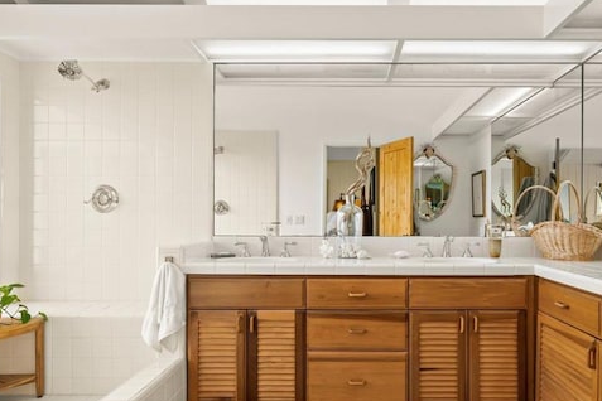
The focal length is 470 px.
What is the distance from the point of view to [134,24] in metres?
2.89

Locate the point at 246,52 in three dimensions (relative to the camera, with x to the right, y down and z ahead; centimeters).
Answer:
(-34, -95, 312)

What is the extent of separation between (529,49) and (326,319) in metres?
2.08

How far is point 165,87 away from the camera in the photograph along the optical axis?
11.0 ft

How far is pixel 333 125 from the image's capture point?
3218 millimetres

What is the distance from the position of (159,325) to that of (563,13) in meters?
2.73

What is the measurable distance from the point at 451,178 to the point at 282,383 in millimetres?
1700

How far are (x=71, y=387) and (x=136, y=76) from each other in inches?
81.3

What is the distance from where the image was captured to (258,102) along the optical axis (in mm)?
3264

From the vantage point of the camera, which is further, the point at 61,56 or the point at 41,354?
the point at 61,56

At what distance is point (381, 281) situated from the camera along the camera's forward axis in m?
2.57

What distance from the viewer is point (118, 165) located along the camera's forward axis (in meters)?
3.38

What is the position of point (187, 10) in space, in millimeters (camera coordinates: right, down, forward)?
(-656, -1103, 2855)

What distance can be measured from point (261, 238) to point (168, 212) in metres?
0.69

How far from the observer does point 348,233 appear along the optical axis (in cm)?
316

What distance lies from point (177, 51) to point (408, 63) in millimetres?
1502

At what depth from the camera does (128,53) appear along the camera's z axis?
3.23 metres

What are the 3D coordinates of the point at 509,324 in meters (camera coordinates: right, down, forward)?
(1.15, 0.69, 2.51)

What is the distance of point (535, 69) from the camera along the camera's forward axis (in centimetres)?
305

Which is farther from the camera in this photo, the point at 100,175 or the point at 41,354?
the point at 100,175

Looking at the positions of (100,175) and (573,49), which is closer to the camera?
(573,49)
